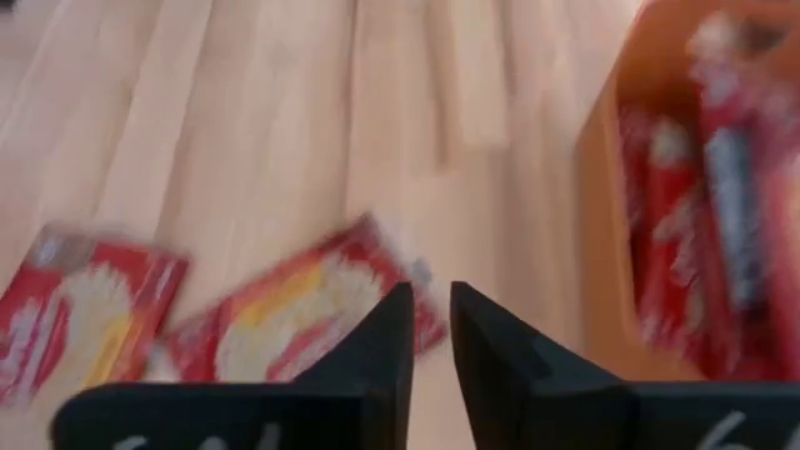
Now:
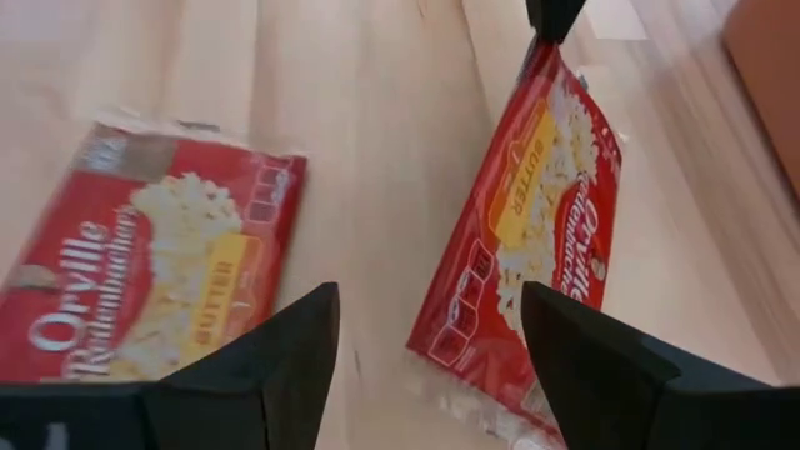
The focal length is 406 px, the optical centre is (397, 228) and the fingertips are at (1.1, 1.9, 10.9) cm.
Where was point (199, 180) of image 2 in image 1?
[107, 273]
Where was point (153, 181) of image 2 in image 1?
[76, 273]
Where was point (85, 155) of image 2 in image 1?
[35, 251]
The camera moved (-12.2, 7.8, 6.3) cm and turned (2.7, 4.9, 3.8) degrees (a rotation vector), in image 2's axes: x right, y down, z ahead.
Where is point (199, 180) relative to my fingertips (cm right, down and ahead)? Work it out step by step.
Match in image 1: (107, 273)
Lens distortion: small
Corrected for the turn = (107, 273) rotated by (-2.7, -4.9, -3.8) degrees = (53, 318)
Parallax in x = 53 − 199 = -146 px
Pixels from centre = 53 − 397 = -344 px
Depth = (focal length × move right − pixels from centre × move ahead) / parallax = (406 × (-12.2) − (-344) × 6.3) / (-146) = (-4953.2 − (-2167.2)) / (-146) = -2786 / (-146) = 19.1 cm
Right of the camera = (x − centre x) × depth / focal length = (199 − 397) × 19.1 / 406 = -9.3 cm
Down from the camera = (y − centre y) × depth / focal length = (180 − 228) × 19.1 / 406 = -2.3 cm
Offset = (right, down, depth) − fingertips = (-9.3, -2.3, 19.1) − (1.1, 1.9, 10.9) = (-10.4, -4.2, 8.2) cm
Between the fingers? no
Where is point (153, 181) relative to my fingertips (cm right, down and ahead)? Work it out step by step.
Match in image 1: (76, 273)
Lens distortion: small
Corrected for the turn = (76, 273) rotated by (-2.7, -4.9, -3.8) degrees = (17, 321)
Parallax in y = 321 − 181 = 140 px
Pixels from centre = 321 − 228 = 93 px
Depth = (focal length × move down − pixels from centre × move ahead) / parallax = (406 × 7.8 − 93 × 6.3) / 140 = (3166.8 − 585.9) / 140 = 2580.9 / 140 = 18.4 cm
Right of the camera = (x − centre x) × depth / focal length = (153 − 397) × 18.4 / 406 = -11.1 cm
Down from the camera = (y − centre y) × depth / focal length = (181 − 228) × 18.4 / 406 = -2.1 cm
Offset = (right, down, depth) − fingertips = (-11.1, -2.1, 18.4) − (1.1, 1.9, 10.9) = (-12.2, -4.0, 7.5) cm
Between the fingers? no
